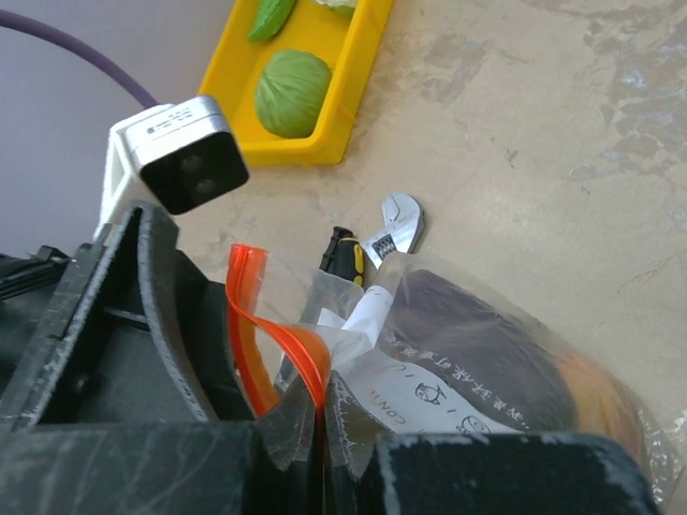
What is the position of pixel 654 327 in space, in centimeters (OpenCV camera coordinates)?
(21.1, 4.8, 32.1)

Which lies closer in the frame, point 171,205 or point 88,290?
point 88,290

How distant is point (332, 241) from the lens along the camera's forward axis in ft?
1.574

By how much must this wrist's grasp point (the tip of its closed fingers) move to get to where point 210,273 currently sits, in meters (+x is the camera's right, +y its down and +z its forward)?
(-0.159, -0.018, 0.435)

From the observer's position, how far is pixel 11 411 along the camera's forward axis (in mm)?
128

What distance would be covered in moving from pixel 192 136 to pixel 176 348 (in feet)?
0.299

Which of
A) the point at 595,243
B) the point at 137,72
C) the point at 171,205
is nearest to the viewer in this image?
the point at 171,205

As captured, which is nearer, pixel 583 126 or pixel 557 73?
pixel 583 126

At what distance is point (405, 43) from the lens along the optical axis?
54.3 cm

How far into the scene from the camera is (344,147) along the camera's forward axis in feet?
1.702

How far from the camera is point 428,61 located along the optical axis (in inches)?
20.24

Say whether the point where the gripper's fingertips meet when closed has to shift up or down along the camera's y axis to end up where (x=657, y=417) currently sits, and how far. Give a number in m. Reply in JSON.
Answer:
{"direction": "down", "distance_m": 0.065}

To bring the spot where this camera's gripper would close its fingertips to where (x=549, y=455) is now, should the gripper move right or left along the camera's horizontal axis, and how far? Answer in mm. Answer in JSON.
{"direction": "right", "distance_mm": 22}

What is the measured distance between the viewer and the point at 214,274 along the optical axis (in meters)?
0.576

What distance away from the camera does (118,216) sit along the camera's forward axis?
7.16 inches

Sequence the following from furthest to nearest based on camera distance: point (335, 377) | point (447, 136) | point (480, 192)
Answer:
point (447, 136) → point (480, 192) → point (335, 377)

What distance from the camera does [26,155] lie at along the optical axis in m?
0.583

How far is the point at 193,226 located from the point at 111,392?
515 millimetres

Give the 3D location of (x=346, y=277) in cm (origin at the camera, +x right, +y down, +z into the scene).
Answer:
(0.2, 1.9, 43.5)

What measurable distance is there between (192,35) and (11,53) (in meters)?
0.237

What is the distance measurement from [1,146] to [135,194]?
516 millimetres

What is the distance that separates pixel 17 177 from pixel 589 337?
66.9 cm

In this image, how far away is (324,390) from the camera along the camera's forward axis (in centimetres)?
12.0

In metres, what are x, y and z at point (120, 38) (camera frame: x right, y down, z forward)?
(-0.297, -0.292, 0.608)

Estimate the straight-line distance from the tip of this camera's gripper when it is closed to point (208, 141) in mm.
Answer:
110

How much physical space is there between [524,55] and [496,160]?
114mm

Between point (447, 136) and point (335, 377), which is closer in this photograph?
point (335, 377)
